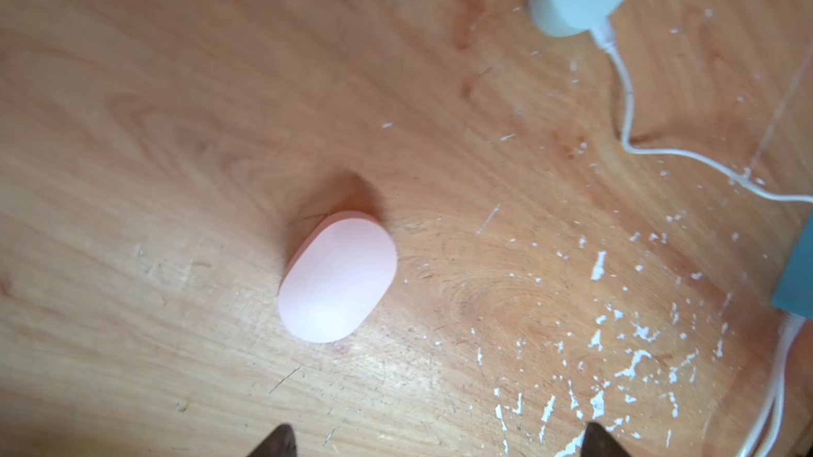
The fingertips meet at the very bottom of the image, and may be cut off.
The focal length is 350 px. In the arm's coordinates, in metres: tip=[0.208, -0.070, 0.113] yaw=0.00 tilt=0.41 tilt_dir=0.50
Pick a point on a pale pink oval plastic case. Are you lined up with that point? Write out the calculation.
Pale pink oval plastic case: at (342, 269)
Where the gripper would land: (378, 313)
Offset right in the picture ≈ -0.015 m
Offset up in the picture ≈ 0.023 m
Picture right, in the arm's axes = (cos(yaw), sin(yaw)) = (cos(0.00), sin(0.00)) = (1.000, 0.000)
Picture up, in the arm's axes = (-sin(yaw), cos(yaw)) = (0.000, 1.000)
Move = offset right × picture right + offset up × picture up = -0.015 × (1.000, 0.000) + 0.023 × (0.000, 1.000) = (-0.015, 0.023) m
Target = tip + move = (0.208, -0.070) + (-0.015, 0.023) = (0.193, -0.047) m
Distance to move = √((-0.015)² + 0.023²) = 0.027 m
Lined up (within 0.02 m)? 0.027 ≥ 0.02, so no
